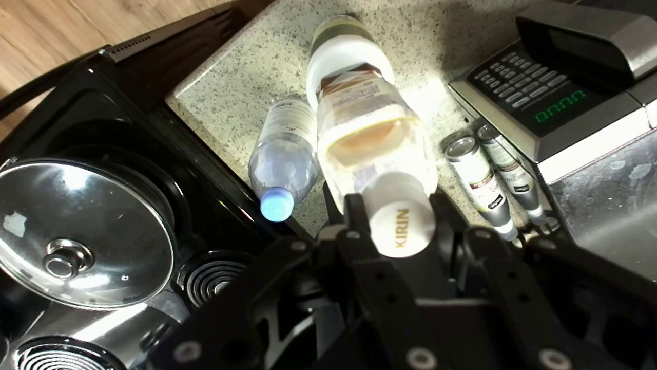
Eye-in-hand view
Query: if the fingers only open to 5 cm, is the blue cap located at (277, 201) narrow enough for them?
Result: yes
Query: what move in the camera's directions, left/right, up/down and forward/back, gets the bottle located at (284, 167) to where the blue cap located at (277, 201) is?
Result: 0.2 cm left, then 3.4 cm down, then 3.9 cm back
